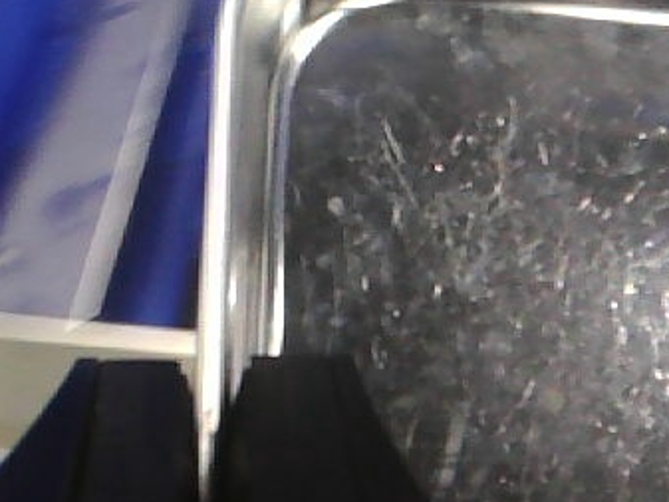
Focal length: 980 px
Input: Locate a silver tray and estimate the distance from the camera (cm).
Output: (538, 300), 21.2 cm
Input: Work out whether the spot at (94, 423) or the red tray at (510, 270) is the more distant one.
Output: not visible
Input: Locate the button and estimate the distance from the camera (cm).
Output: no button in view
